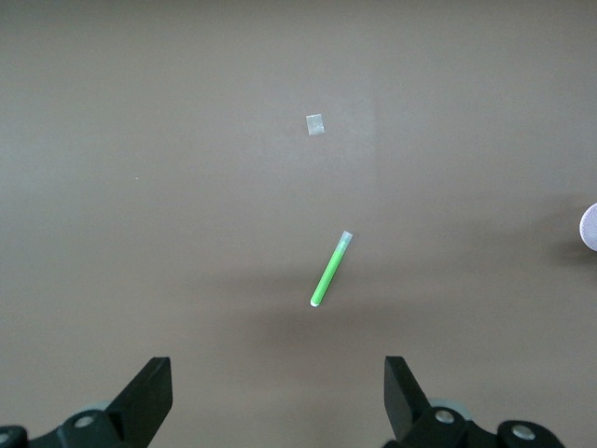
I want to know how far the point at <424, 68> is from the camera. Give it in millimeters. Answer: Roughly 539 mm from the viewpoint.
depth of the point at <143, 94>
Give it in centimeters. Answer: It's 56.9 cm away.
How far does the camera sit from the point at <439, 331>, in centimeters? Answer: 58.3 cm.
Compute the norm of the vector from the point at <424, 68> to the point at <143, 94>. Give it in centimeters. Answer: Somewhere around 43.8 cm.
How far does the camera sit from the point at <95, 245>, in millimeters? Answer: That's 602 mm.
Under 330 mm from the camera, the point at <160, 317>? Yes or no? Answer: no
